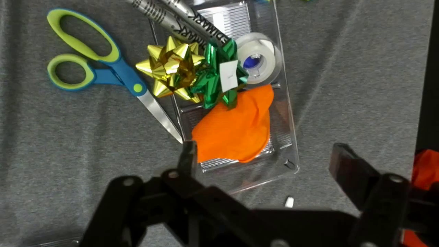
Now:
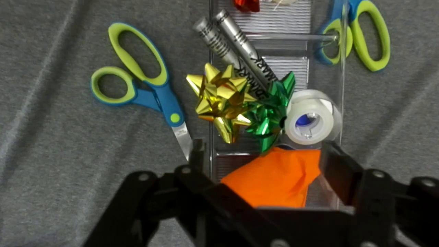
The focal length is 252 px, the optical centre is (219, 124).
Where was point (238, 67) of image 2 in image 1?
[178, 28]
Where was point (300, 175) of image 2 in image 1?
[255, 110]
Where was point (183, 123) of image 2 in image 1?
[146, 91]
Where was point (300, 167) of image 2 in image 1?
[253, 104]
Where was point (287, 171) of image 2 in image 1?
[243, 109]
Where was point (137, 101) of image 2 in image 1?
[98, 81]
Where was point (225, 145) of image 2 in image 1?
[187, 102]
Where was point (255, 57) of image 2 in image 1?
[192, 15]
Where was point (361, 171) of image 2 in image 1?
on the gripper
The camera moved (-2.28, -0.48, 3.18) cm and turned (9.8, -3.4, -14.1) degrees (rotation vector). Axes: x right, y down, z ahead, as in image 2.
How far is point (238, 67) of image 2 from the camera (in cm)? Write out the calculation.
Match in image 1: (178, 28)
Lens distortion: small
With the camera's turn undone = (178, 28) rotated by (-9.8, 3.4, 14.1) degrees = (213, 70)
Shift in x = 213 - 238 = -25 px
Pixels from centre = 213 - 219 = -6 px
Depth = (focal length * move right - pixels from centre * move ahead) / shift = (252 * (-2.28) - (-6) * 3.18) / (-25) = (-574.56 - (-19.08)) / (-25) = -555.48 / (-25) = 22.2 cm
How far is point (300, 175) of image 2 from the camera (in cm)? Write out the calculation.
Match in image 1: (255, 110)
Lens distortion: small
With the camera's turn undone = (255, 110) rotated by (-9.8, 3.4, 14.1) degrees = (268, 164)
Shift in x = 268 - 300 = -32 px
Pixels from centre = 268 - 219 = 49 px
Depth = (focal length * move right - pixels from centre * move ahead) / shift = (252 * (-2.28) - 49 * 3.18) / (-32) = (-574.56 - 155.82) / (-32) = -730.38 / (-32) = 22.8 cm
